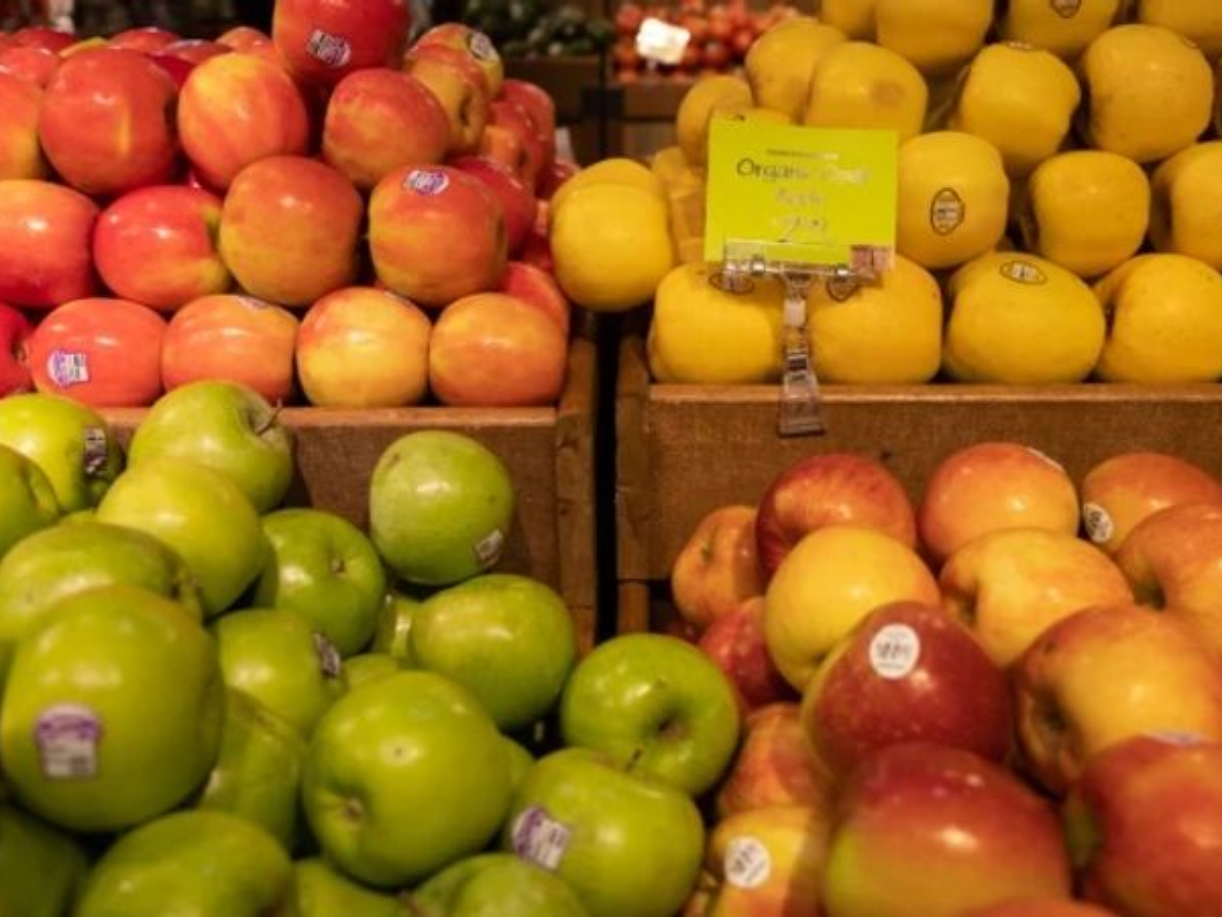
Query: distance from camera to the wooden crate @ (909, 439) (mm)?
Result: The depth is 879 mm.
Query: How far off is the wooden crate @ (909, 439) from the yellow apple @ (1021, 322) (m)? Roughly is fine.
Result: Around 0.08 m.
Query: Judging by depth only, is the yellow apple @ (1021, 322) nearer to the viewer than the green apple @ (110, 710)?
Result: no
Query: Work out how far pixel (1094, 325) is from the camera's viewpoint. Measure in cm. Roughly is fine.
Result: I'd say 89 cm.
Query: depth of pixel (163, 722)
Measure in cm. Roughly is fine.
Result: Looks like 58 cm.
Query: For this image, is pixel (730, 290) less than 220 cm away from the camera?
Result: yes
